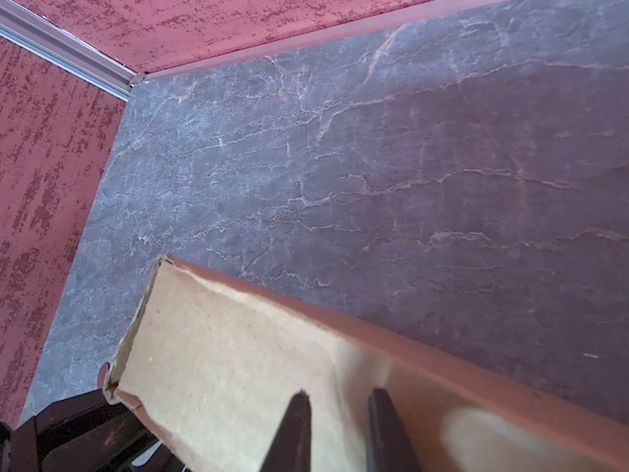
Which has more distance from the camera: the spot at [361, 192] or the spot at [89, 294]? Answer: the spot at [89, 294]
Can you tell how far the spot at [76, 111] is from the camera? Answer: roughly 60.9 cm
hey which is further back, the spot at [414, 372] or the spot at [153, 144] Answer: the spot at [153, 144]
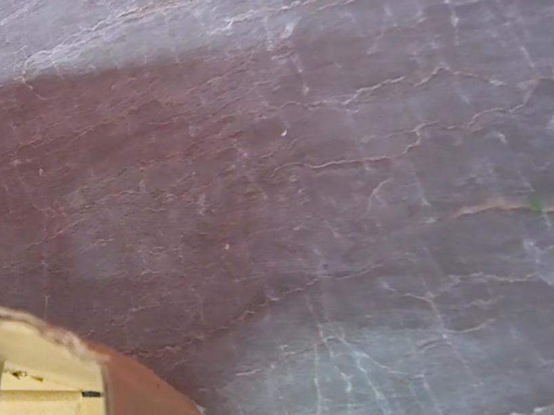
Can you tell how far the spot at [275, 226] is from the camera? Answer: roughly 22.9 cm
